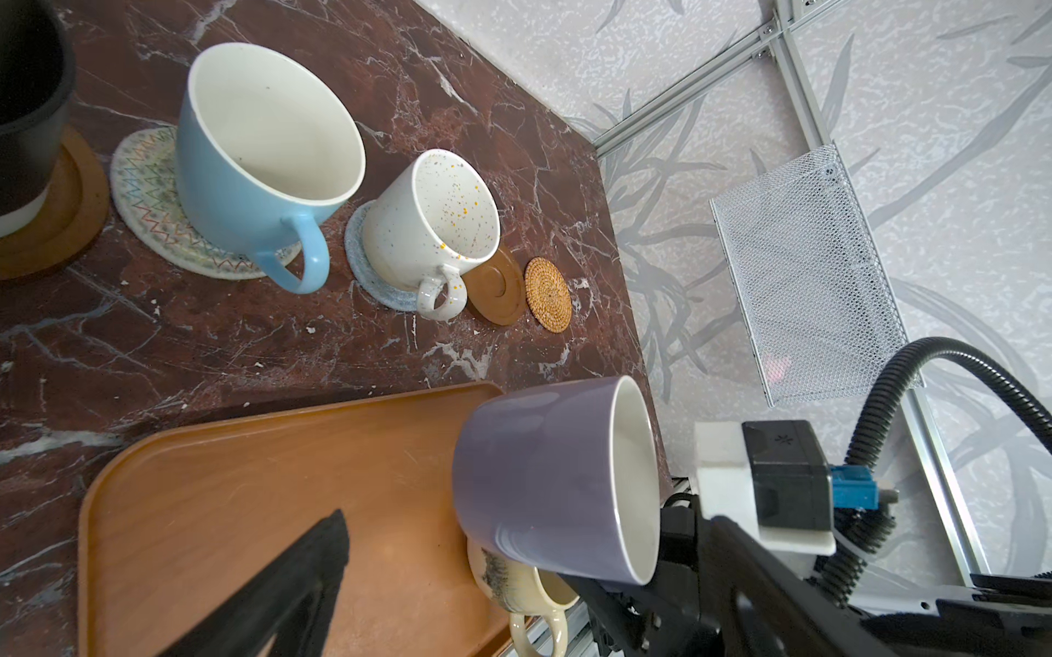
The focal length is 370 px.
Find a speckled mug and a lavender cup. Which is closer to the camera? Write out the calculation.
Speckled mug: at (451, 197), depth ≈ 34.3 cm
Lavender cup: at (556, 502), depth ≈ 15.7 cm
Comparison: 15.7 < 34.3
Closer: lavender cup
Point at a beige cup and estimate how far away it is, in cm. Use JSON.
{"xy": [531, 592], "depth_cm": 27.4}
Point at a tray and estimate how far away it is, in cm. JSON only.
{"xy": [206, 498], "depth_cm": 21.6}
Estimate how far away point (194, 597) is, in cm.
20.2
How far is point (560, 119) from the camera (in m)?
0.732
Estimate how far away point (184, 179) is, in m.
0.201
